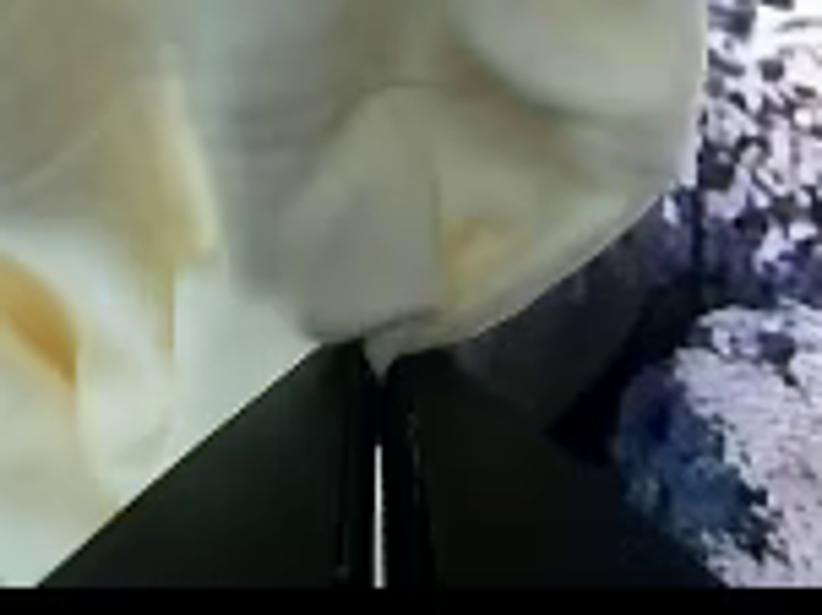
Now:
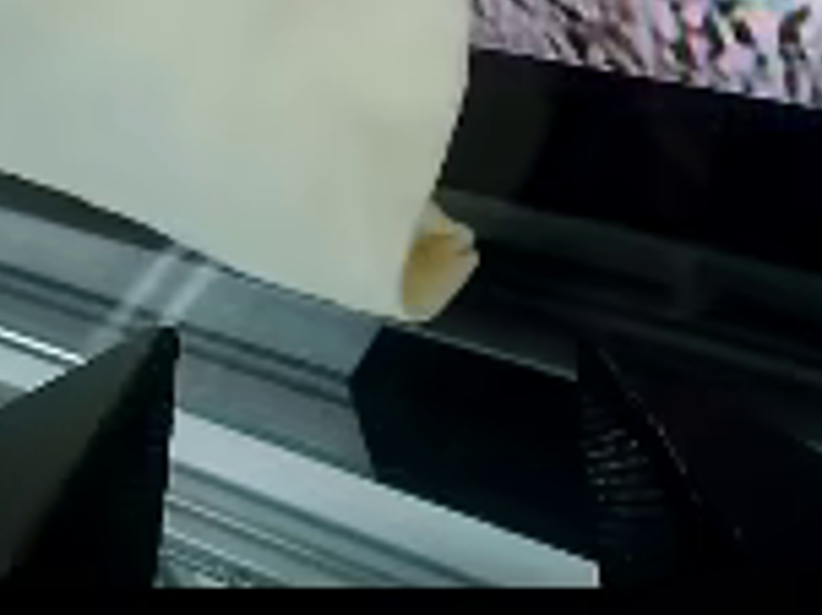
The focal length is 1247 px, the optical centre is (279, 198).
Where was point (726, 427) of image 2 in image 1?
on the gripper
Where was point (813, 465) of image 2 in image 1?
on the gripper
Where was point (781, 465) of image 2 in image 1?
on the gripper
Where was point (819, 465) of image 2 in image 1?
on the gripper
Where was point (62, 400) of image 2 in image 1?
on the gripper
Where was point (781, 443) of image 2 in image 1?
on the gripper
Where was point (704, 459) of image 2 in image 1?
on the gripper
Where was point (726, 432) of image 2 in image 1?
on the gripper
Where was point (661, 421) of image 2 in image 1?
on the gripper
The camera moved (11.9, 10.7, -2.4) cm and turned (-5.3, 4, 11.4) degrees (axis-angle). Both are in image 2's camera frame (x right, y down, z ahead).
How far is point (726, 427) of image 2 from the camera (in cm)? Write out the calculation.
Match in image 1: it moves with the camera, so can't triangulate
Depth ≈ 14.1 cm
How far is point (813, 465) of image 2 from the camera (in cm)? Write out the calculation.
Match in image 1: it moves with the camera, so can't triangulate
Depth ≈ 12.9 cm
